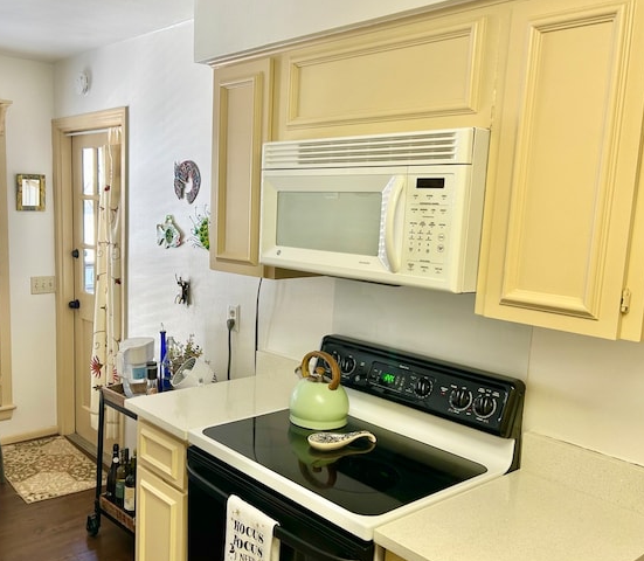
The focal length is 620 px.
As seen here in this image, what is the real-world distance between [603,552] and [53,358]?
364cm

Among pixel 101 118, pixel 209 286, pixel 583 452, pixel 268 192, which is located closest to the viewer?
pixel 583 452

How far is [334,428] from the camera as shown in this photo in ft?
6.26

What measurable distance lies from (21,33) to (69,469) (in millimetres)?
2427

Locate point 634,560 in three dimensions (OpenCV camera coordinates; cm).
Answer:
(63, 56, 127)

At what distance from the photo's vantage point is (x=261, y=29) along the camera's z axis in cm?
197

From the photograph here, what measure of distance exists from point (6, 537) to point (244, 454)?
1.91 m

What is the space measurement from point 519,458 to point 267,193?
1032mm

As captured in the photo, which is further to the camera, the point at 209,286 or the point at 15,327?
the point at 15,327

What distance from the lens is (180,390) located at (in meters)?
2.25

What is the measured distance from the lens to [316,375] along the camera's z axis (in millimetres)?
1951

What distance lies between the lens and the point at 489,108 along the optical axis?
143cm

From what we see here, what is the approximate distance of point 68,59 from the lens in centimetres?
375

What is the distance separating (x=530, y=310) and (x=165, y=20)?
223cm

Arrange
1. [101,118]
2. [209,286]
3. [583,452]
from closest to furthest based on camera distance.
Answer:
[583,452] < [209,286] < [101,118]

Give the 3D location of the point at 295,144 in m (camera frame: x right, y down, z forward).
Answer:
(-0.08, -0.39, 1.79)

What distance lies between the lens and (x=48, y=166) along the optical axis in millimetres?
3924

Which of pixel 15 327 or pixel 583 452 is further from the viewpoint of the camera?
pixel 15 327

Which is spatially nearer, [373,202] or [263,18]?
[373,202]

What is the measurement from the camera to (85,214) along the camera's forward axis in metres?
3.89

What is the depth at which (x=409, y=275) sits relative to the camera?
150 cm

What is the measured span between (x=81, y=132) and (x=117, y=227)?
2.85ft

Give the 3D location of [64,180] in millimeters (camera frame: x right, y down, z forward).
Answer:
(-1639, -637, 3927)
